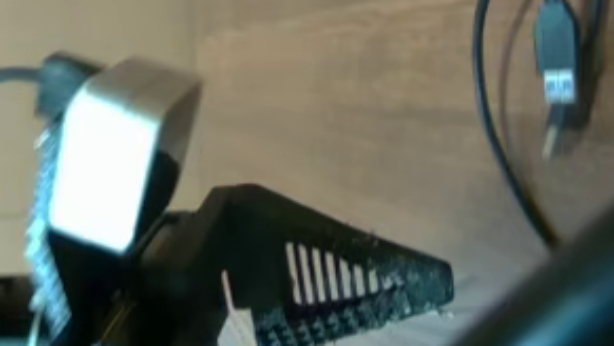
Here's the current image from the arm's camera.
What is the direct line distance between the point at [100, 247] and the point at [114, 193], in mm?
roughly 20 mm
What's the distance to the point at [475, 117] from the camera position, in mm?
roughly 390 mm
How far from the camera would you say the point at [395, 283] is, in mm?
roughly 249 mm
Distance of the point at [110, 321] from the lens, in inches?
roughly 7.7 in
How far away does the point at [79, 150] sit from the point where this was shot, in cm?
roughly 17.1 cm
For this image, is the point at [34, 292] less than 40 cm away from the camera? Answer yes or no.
yes
